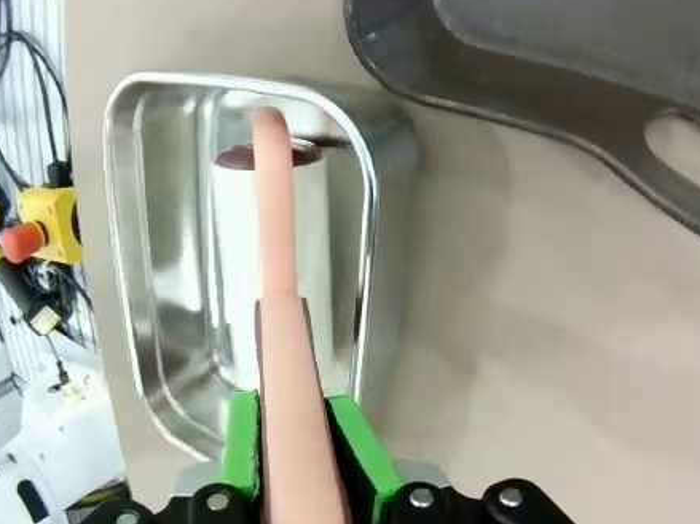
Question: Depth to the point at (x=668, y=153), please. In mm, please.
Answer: It's about 168 millimeters away.

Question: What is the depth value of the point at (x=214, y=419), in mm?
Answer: It's 286 millimeters away.

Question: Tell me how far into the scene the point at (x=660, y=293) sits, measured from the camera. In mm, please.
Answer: Estimated at 185 millimeters.

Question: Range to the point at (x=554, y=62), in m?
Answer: Around 0.175 meters.

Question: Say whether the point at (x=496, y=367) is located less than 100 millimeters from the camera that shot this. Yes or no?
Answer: No.

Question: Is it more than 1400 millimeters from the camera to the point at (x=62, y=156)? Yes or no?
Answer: No.

